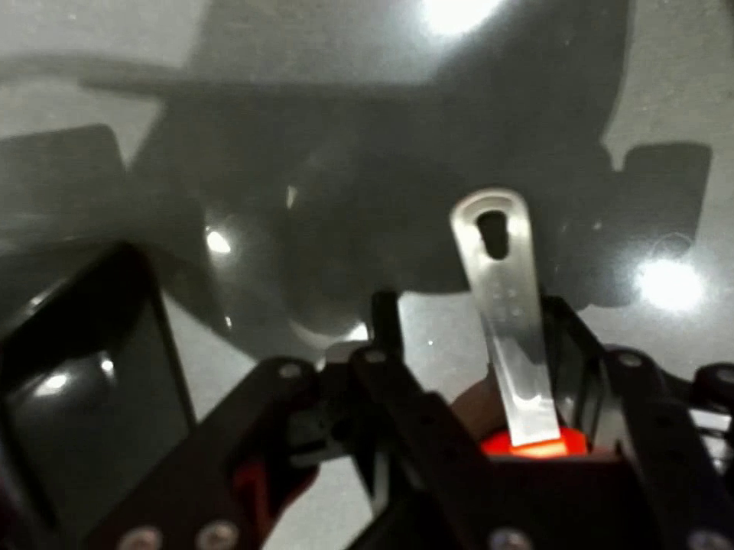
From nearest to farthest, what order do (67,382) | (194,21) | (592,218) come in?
(67,382) → (194,21) → (592,218)

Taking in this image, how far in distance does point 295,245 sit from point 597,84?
0.094 metres

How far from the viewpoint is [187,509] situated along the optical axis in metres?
0.082

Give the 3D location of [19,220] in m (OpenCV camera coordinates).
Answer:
(-0.096, -0.015, 0.156)

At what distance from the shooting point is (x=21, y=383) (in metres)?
0.096

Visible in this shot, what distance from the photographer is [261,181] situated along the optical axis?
156mm

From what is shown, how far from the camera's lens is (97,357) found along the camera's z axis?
12.3 cm

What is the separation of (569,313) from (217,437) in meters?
0.101

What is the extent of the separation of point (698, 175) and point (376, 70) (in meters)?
0.097

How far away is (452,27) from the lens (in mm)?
146

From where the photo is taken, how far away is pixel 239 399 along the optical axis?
0.356ft

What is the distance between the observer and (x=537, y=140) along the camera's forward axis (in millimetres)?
156

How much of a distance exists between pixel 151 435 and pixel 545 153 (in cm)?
13.1

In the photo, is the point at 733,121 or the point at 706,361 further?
the point at 706,361

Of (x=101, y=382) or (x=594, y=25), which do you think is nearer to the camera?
(x=101, y=382)

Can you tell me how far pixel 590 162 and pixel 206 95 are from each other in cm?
10.7

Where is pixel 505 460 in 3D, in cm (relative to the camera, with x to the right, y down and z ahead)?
(2.4, 3.2, 9.6)

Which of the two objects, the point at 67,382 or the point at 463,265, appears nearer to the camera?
the point at 67,382

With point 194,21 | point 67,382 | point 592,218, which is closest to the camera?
point 67,382

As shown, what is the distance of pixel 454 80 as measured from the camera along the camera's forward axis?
150 millimetres

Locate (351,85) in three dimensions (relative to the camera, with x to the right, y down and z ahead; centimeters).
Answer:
(-0.4, -5.0, 14.9)

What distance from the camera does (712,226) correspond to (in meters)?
0.166

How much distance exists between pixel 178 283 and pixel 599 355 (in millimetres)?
115
